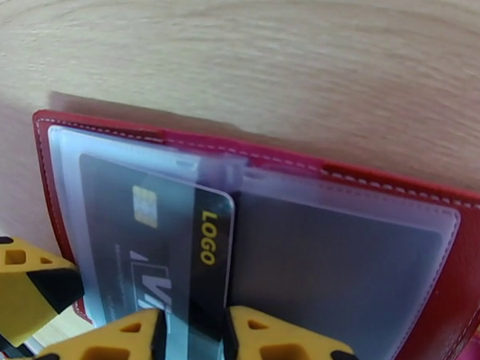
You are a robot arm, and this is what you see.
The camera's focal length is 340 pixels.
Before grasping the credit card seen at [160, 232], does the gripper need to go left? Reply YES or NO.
YES
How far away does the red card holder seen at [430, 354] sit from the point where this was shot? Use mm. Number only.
63
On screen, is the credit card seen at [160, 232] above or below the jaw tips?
above
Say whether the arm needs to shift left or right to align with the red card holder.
right
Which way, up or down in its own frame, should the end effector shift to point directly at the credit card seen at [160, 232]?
up
